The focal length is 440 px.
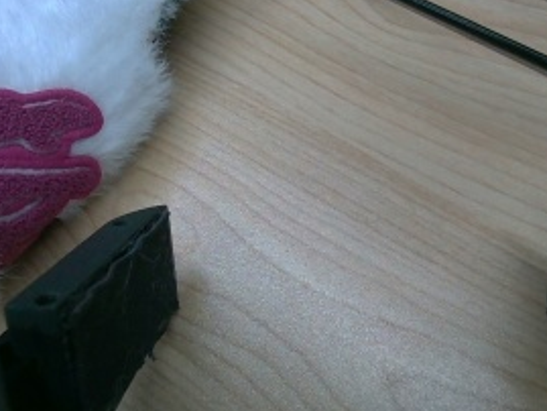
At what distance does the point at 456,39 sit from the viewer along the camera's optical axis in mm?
131

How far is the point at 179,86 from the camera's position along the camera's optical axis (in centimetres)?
13.3

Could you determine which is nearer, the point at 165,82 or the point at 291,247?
the point at 291,247

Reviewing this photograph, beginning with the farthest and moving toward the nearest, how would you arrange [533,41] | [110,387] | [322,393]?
[533,41]
[322,393]
[110,387]

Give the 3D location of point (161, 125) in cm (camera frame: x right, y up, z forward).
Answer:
(-3.1, 2.2, 12.7)

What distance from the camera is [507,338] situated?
90mm

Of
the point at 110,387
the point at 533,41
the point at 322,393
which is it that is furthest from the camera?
the point at 533,41

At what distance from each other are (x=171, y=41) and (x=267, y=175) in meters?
0.06

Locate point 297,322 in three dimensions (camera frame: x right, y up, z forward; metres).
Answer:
(0.006, -0.026, 0.097)

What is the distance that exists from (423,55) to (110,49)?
0.09m

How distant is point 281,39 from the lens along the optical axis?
5.45 inches

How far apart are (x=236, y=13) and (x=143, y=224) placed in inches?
3.72

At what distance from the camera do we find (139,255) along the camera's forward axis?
75 mm

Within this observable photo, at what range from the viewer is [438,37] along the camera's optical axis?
13.3cm

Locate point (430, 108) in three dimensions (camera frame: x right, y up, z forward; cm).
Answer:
(4.4, 2.7, 12.0)

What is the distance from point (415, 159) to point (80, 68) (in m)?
0.09

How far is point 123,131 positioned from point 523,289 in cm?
10.7

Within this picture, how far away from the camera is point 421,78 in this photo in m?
0.12

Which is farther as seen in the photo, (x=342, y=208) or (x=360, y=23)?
(x=360, y=23)

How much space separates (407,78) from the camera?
4.96 inches

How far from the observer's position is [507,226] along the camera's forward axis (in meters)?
0.10
